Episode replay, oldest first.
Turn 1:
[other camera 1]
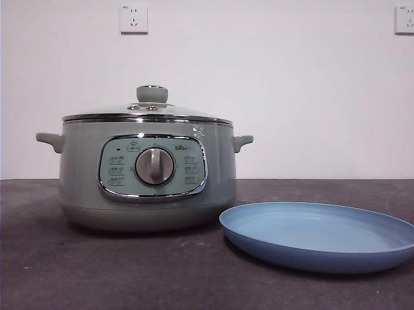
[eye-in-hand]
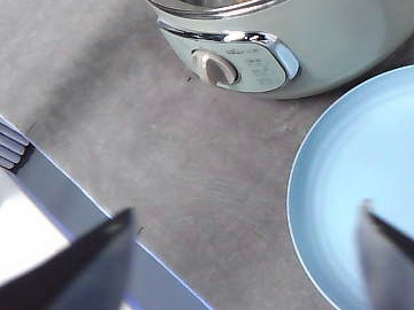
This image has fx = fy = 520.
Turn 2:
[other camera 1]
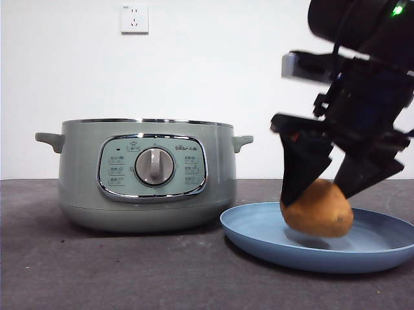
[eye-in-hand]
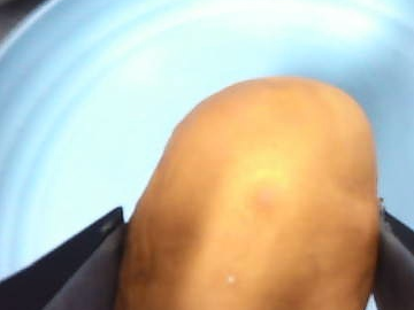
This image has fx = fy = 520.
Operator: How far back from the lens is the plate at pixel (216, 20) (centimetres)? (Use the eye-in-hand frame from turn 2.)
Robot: about 17.9 cm
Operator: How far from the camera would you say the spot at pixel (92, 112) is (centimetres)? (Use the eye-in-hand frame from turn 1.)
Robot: about 58.1 cm
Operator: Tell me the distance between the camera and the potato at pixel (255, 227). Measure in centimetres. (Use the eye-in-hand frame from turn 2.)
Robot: about 9.4 cm
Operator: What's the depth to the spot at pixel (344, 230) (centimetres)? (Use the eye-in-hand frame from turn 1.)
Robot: about 38.2 cm
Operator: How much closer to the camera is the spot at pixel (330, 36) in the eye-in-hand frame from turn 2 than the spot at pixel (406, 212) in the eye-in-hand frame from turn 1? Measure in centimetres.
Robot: 19.0 cm
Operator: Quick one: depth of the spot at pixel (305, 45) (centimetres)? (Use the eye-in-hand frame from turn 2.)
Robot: about 17.6 cm
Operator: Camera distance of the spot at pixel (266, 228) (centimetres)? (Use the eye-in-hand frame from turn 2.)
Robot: about 9.4 cm
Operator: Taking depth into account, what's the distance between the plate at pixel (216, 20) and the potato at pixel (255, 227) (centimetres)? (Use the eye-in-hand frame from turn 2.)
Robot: about 10.5 cm
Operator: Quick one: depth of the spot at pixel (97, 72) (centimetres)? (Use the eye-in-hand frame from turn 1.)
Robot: about 60.6 cm
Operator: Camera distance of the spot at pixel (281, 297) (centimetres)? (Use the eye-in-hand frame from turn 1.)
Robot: about 39.2 cm
